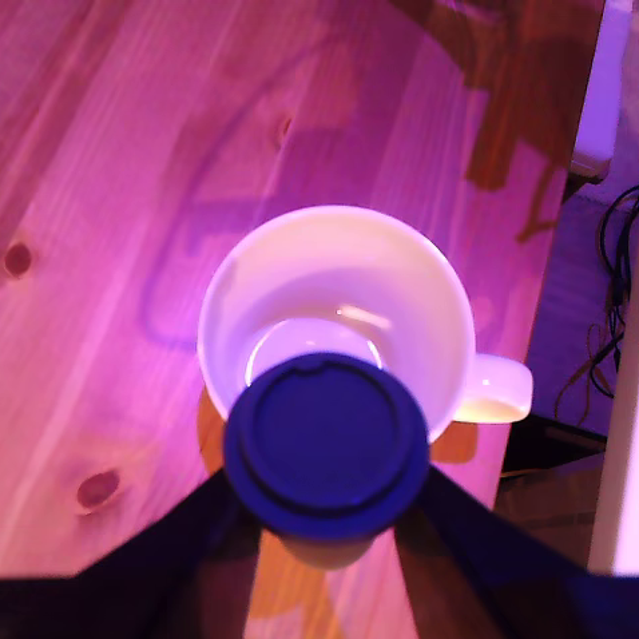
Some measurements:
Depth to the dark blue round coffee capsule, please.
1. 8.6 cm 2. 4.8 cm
1
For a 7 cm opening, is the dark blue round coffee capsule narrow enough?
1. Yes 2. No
1
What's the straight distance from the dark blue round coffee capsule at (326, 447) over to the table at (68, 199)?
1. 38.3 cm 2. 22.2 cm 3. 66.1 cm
2
